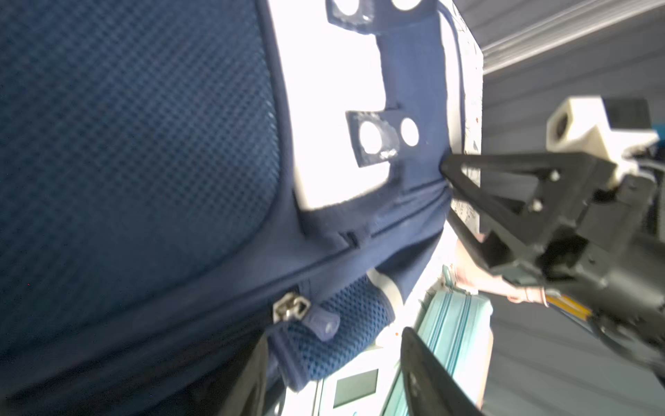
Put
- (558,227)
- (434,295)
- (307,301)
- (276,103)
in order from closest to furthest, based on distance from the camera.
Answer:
(276,103) < (307,301) < (558,227) < (434,295)

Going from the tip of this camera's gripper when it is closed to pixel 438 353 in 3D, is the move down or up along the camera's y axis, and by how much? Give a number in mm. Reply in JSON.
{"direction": "down", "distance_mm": 112}

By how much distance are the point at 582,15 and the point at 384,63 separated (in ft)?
1.996

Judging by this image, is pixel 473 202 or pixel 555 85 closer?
pixel 473 202

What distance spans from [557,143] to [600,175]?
0.064 m

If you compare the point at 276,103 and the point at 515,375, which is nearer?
the point at 276,103

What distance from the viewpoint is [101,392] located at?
63 millimetres

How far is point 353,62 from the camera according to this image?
10.5 centimetres

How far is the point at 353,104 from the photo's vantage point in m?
0.104

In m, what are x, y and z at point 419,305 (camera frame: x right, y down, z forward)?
(0.120, 0.125, 0.321)

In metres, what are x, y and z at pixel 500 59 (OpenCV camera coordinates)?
(0.388, -0.321, 0.539)

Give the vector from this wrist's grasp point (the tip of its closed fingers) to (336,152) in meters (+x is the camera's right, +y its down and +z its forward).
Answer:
(0.002, -0.073, 0.003)

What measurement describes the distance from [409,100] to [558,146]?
14.0 cm

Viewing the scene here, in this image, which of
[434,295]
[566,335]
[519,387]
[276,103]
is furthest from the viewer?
[519,387]

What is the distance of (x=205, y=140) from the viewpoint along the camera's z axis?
67 millimetres

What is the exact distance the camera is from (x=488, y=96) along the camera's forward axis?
561 mm

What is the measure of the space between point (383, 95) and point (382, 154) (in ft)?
0.095

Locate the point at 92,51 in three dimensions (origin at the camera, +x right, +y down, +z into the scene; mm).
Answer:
(-52, -32, 51)

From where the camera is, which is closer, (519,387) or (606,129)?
(606,129)

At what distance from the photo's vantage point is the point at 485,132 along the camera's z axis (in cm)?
55.4

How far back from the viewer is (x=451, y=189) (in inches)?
7.29

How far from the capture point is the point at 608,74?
0.418 meters

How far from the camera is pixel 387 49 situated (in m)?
0.121

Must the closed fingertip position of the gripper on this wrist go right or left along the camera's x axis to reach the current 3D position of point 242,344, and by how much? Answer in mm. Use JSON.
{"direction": "left", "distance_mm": 33}

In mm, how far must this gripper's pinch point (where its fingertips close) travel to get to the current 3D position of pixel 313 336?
18

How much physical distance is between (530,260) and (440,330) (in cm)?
19.6

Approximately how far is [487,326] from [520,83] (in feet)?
1.635
